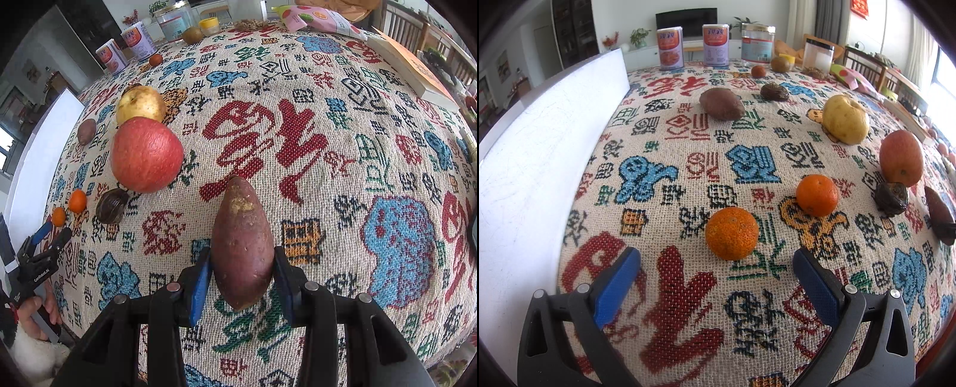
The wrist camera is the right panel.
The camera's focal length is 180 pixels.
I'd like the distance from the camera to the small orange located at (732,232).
9.7 centimeters
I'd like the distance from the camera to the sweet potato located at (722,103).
18.0 centimeters
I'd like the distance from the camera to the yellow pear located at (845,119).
15.9 centimeters
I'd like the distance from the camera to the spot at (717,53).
34.2 centimeters
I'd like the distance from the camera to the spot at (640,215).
13.1 centimeters
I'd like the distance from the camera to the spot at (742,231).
9.7 centimeters
